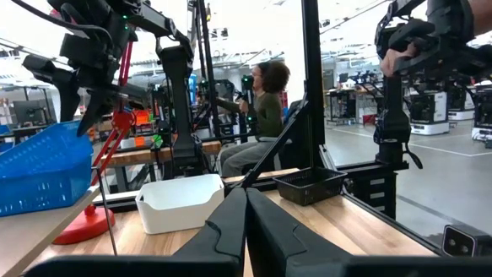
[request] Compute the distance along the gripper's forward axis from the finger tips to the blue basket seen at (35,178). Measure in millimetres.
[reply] About 246 mm.
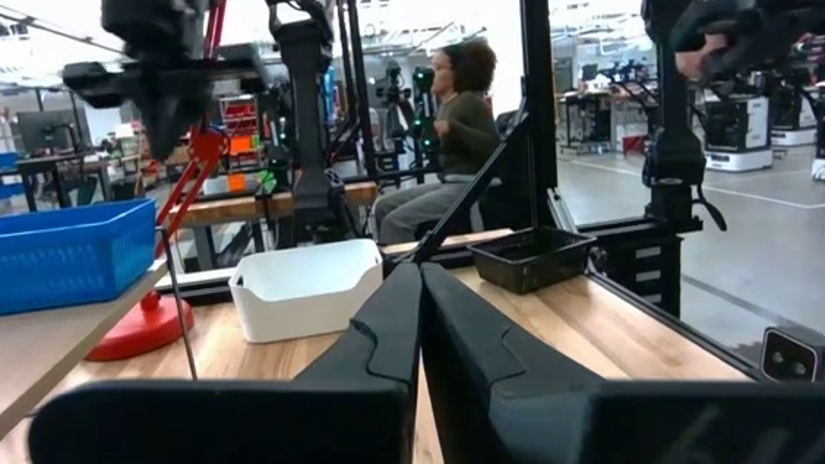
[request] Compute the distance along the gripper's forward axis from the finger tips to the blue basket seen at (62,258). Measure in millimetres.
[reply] About 246 mm.
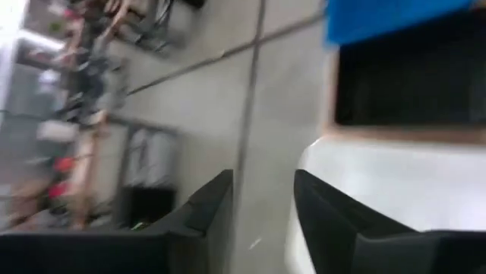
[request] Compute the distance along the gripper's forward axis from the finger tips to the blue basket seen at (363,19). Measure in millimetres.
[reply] About 255 mm.
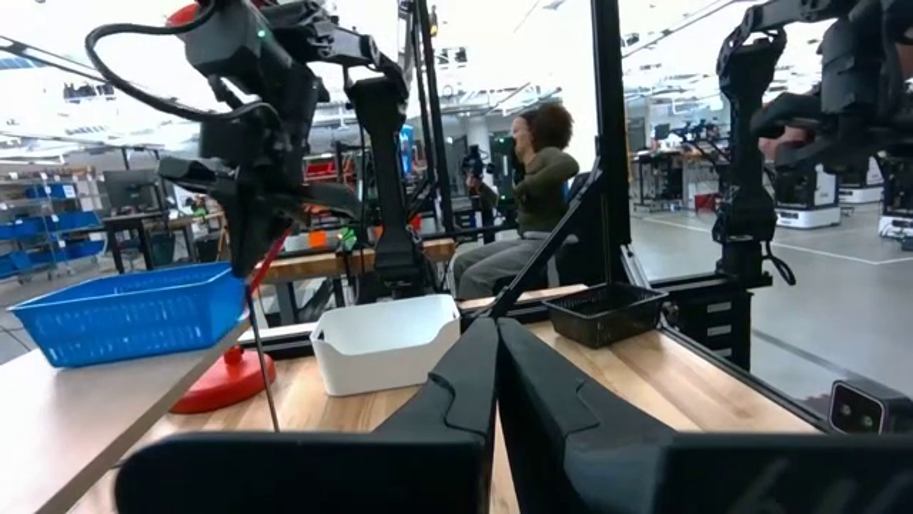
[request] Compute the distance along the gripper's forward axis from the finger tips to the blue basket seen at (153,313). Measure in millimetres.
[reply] About 248 mm.
